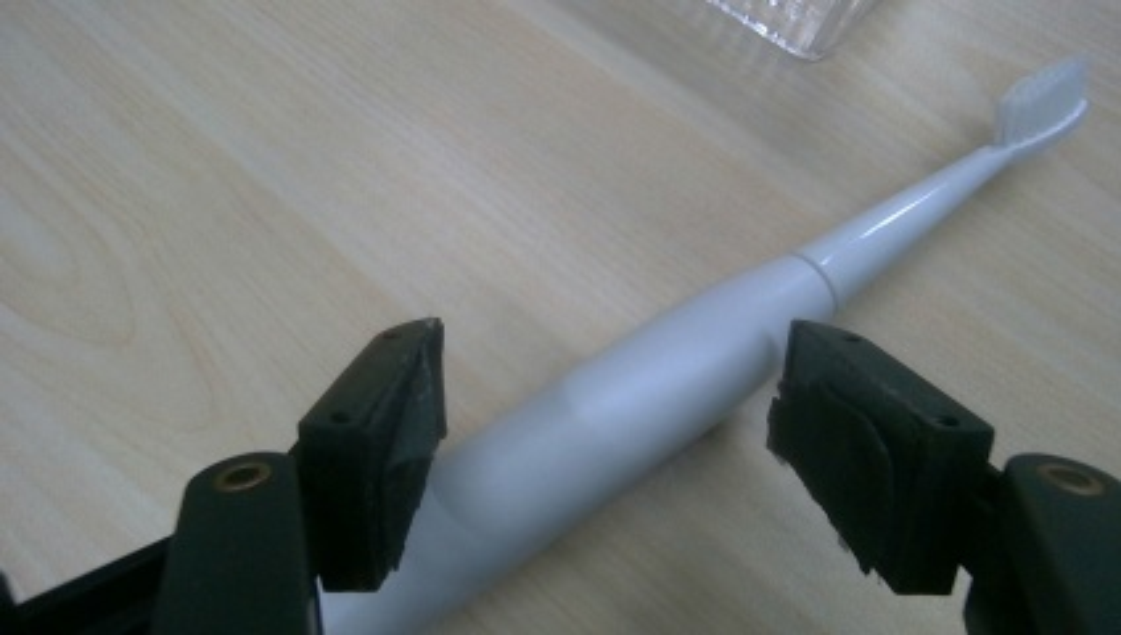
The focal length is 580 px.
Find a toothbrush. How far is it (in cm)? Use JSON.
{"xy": [516, 485], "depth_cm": 10.8}
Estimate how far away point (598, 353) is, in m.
0.123
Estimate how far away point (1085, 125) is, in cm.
14.3
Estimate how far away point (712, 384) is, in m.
0.113
